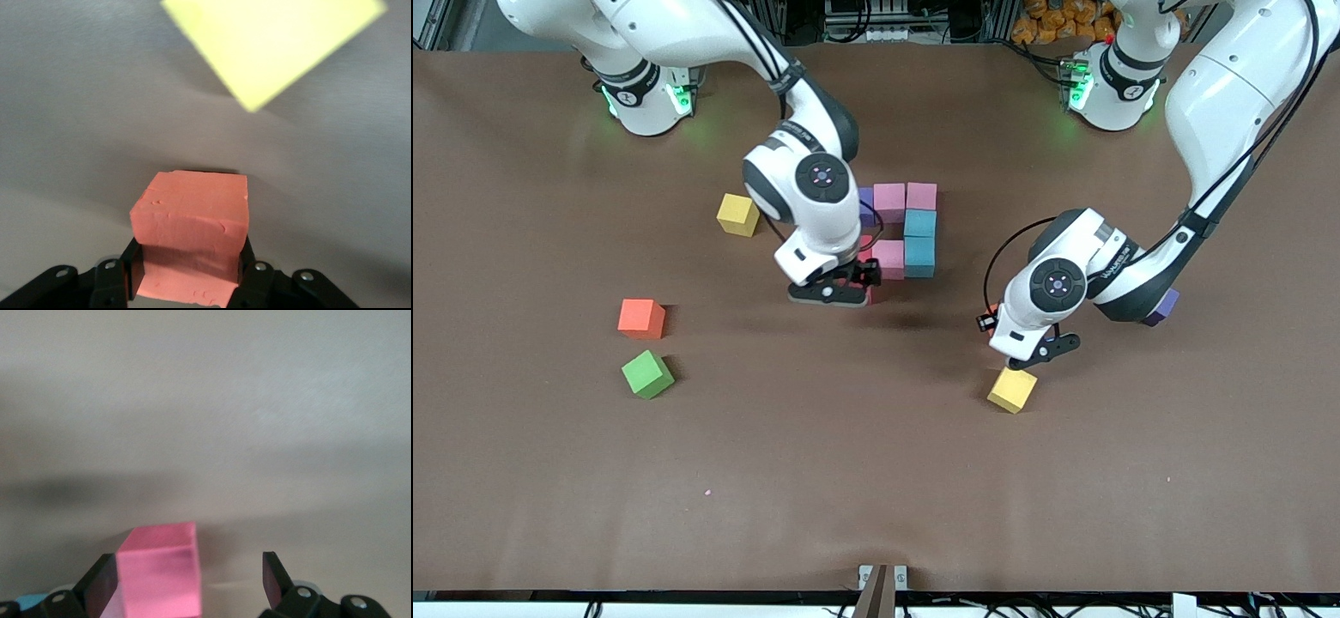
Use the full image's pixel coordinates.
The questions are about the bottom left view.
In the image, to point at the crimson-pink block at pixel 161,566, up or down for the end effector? Head down to aim at the crimson-pink block at pixel 161,566.
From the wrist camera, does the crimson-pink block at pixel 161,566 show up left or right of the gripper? Confirmed: left.
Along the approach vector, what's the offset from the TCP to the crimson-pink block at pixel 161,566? Roughly 1.9 cm ahead of the tips.
